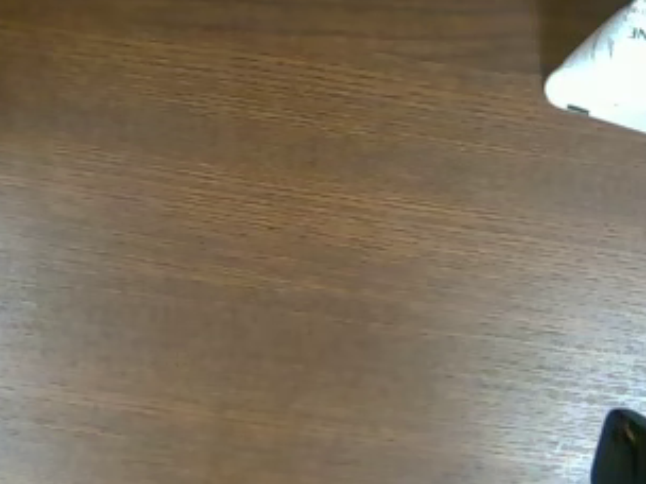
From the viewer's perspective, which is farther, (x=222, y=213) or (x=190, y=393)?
(x=190, y=393)

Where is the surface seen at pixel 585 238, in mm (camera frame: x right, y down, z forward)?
(101, -2, 280)

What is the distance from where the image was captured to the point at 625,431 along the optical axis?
9.0cm

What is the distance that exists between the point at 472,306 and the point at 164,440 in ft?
0.496

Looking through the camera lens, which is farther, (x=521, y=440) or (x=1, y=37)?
(x=521, y=440)

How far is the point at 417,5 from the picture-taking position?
0.248 m

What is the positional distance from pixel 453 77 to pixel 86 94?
5.51 inches

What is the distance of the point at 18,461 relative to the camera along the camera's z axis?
1.057 ft

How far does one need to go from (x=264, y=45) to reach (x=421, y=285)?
0.115 metres

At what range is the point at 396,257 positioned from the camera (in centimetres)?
28.3

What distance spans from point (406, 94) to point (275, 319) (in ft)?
0.353

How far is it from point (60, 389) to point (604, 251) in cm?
24.0

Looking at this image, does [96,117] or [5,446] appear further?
[5,446]

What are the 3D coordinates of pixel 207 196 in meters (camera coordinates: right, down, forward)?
(-0.047, -0.018, 0.274)

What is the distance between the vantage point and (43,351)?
0.300 meters

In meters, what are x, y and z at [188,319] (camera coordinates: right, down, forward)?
(-0.059, 0.033, 0.294)

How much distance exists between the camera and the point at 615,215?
0.276 m

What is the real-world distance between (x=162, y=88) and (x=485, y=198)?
132mm

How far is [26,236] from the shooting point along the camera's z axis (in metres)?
0.280

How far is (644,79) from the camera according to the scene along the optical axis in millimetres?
221

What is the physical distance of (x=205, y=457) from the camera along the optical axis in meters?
0.320
